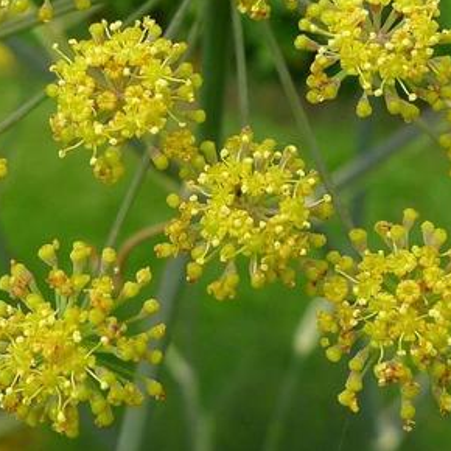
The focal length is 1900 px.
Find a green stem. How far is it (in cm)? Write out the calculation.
Pixel: (304, 120)
Edge pixels: (263, 20), (349, 229)
Size in the image = √((349 − 263)² + (229 − 20)²) = 226 px
Actual size ≈ 2.1 cm
Depth = focal length × actual size / size in the image = 1900 × 2.1 / 226 = 17.7 cm
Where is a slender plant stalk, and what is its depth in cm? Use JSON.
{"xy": [176, 265], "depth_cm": 18.4}
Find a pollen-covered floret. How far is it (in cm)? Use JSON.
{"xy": [409, 316], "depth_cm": 16.3}
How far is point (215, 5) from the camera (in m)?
0.189
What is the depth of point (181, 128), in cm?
16.9
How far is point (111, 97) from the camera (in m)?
0.166
